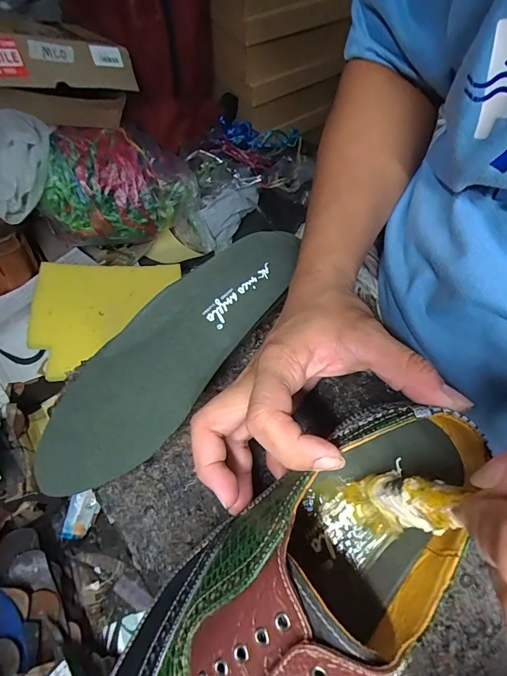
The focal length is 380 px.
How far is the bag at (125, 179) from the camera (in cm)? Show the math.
Opposite edges: (44, 188), (193, 188)
Physical size ≈ 29.5 cm
Size in the image = 193 - 44 = 149 px
Distance from the camera = focal length × physical size / size in the image = 380 × 29.5 / 149 = 75.2 cm
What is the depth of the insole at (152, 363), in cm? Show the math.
Opposite edges: (40, 491), (295, 236)
Physical size ≈ 29.1 cm
Size in the image = √((295 - 40)² + (491 - 236)²) = 361 px
Distance from the camera = focal length × physical size / size in the image = 380 × 29.1 / 361 = 30.6 cm
